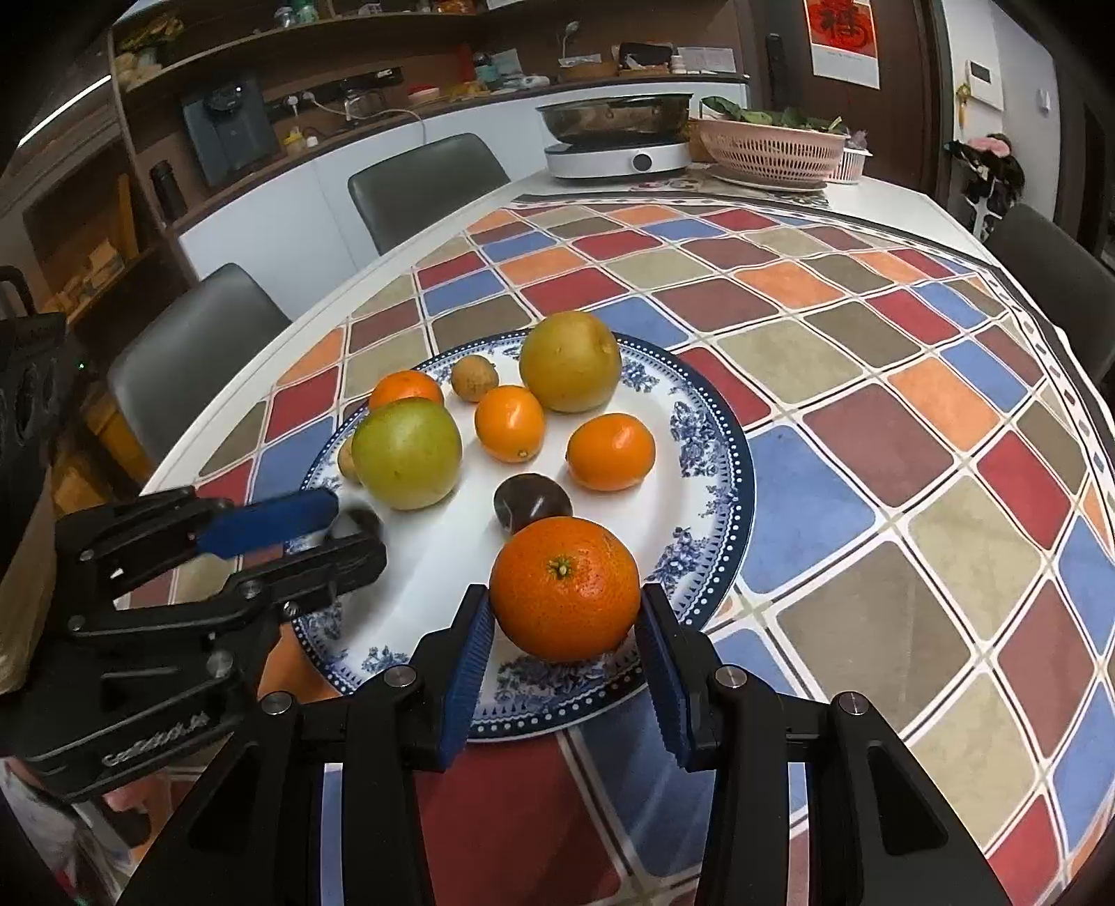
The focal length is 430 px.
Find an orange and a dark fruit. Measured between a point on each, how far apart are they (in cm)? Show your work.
Orange: pixel (563, 586), depth ≈ 10.0 cm
Dark fruit: pixel (528, 498), depth ≈ 15.3 cm
Gap in the image plane ≈ 2.2 cm
Depth gap = 15.3 − 10.0 = 5.3 cm
Total distance = √(gap in the image plane² + depth gap²) = √(2.2² + 5.3²) = 5.7 cm
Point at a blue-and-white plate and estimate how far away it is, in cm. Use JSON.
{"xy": [683, 523], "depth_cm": 15.2}
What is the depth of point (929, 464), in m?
0.154
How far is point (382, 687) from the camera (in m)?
0.072
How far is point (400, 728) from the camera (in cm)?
6.5
